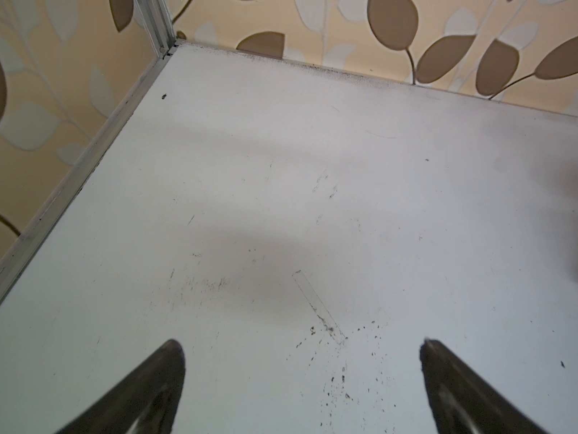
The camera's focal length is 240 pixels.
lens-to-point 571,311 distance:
26.9cm.
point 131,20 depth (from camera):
44.8cm.
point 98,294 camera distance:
26.6cm.
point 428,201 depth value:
33.4cm.
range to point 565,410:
22.5cm.
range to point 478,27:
38.9cm.
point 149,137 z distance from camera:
36.7cm.
